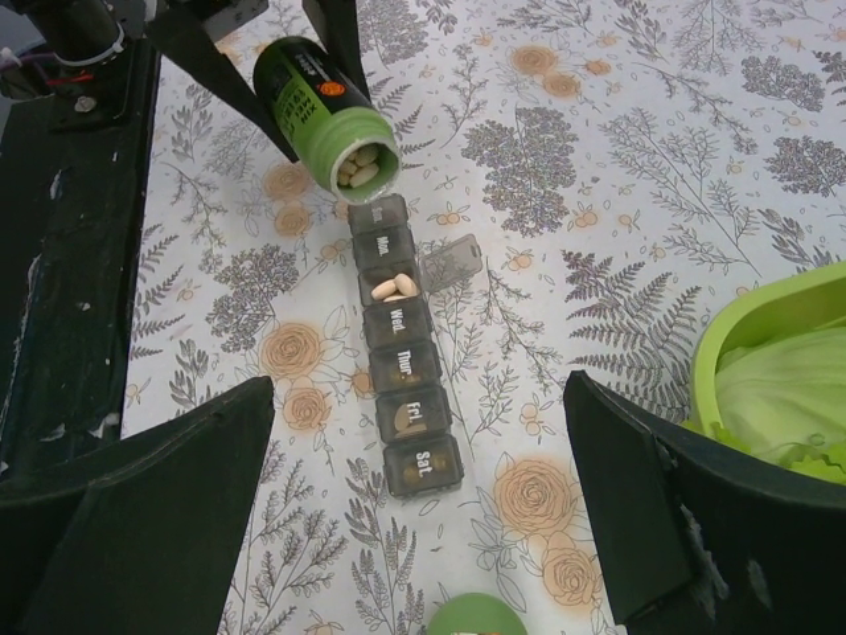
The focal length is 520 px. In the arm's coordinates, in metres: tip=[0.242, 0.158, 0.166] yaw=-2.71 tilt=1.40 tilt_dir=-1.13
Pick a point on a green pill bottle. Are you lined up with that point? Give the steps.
Green pill bottle: pixel (341, 139)
Where the gripper would land if lowered vertically: (437, 491)
Gap right in the picture ≈ -0.042 m
Gap up in the picture ≈ 0.146 m
Picture right, in the arm's axes = (cos(yaw), sin(yaw)) = (cos(-2.71), sin(-2.71)) = (-0.908, -0.418)
Picture up, in the arm's axes = (-sin(yaw), cos(yaw)) = (0.418, -0.908)
Move = gap right × picture right + gap up × picture up = -0.042 × (-0.908, -0.418) + 0.146 × (0.418, -0.908) = (0.099, -0.115) m
New position = tip + move = (0.242, 0.158) + (0.099, -0.115) = (0.341, 0.043) m
Distance to move = √(0.099² + (-0.115)²) = 0.152 m
Lined up (within 0.02 m)? 0.152 ≥ 0.02, so no
